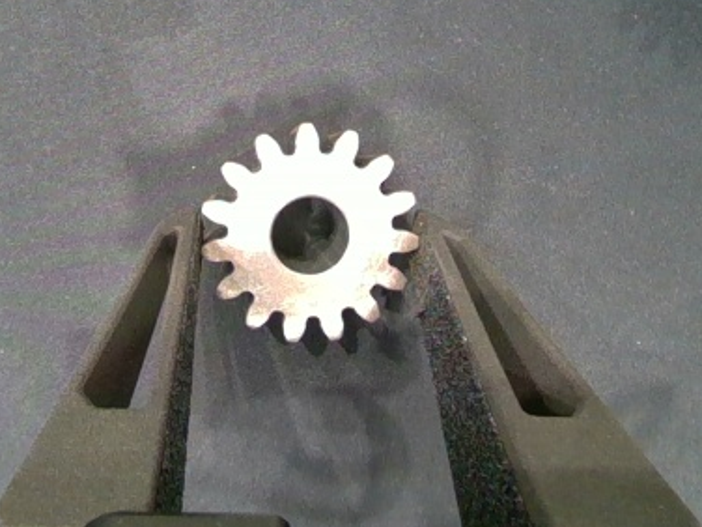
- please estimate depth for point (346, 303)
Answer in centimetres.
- Roughly 12.8 cm.
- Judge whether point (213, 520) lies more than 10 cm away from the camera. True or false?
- False.
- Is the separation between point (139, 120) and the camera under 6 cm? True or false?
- False.
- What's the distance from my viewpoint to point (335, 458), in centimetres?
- Somewhere near 15.4 cm.
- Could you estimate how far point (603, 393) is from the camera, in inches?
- It's roughly 6.6 in from the lens.
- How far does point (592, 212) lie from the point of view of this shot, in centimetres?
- Around 15.7 cm.
